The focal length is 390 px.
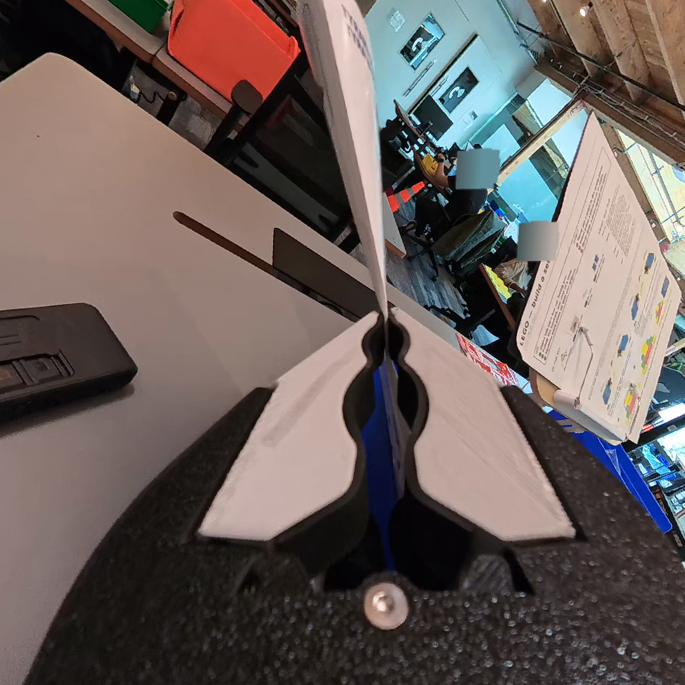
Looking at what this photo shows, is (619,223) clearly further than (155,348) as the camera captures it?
Yes

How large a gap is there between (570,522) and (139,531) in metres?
0.071

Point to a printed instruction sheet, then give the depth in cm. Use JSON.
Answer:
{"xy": [598, 281], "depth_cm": 44.9}

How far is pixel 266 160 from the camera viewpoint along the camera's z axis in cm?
140.0

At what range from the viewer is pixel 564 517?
0.061m

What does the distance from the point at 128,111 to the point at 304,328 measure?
0.320 m

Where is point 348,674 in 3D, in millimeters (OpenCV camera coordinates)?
(1, 38, 44)

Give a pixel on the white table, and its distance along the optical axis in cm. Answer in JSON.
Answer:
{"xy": [76, 200], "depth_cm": 36.6}

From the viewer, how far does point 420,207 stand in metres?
4.511

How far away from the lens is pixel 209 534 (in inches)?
2.61

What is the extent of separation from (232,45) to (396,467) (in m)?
1.701

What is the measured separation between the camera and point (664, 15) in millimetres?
3608

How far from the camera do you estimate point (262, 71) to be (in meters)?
1.520

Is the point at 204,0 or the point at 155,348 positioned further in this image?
the point at 204,0

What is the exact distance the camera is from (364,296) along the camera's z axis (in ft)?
2.085

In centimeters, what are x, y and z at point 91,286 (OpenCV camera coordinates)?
(-18.2, -4.1, 32.3)

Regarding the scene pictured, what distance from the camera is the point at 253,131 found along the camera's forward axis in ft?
4.342

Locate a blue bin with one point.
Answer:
[629, 480]

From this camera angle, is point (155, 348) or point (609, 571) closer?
point (609, 571)

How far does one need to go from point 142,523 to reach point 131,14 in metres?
1.870

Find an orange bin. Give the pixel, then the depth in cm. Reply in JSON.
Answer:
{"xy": [228, 32], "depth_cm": 141.7}
